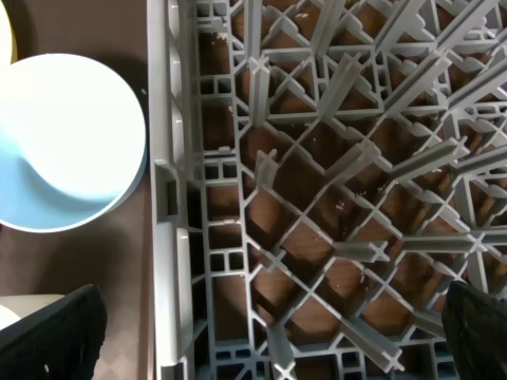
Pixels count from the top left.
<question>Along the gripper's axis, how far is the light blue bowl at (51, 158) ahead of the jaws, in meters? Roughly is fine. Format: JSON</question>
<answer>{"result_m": 0.18}</answer>
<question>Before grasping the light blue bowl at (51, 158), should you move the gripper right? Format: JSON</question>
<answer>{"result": false}</answer>
